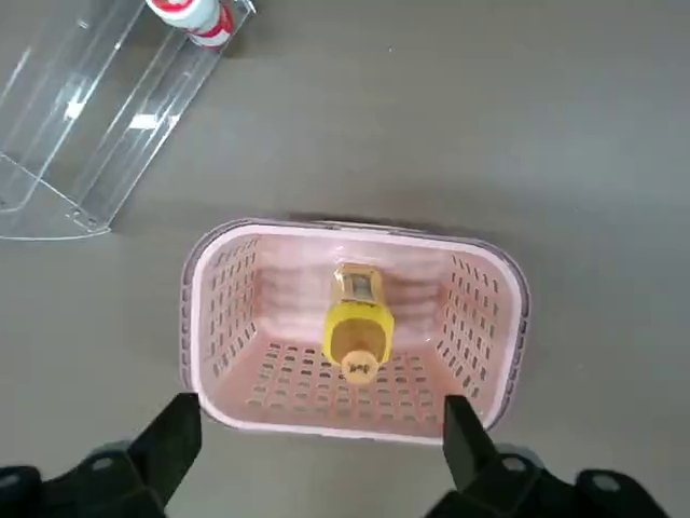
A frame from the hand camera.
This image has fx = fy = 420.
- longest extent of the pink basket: 0.301 metres
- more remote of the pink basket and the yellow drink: the pink basket
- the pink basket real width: 0.201 metres
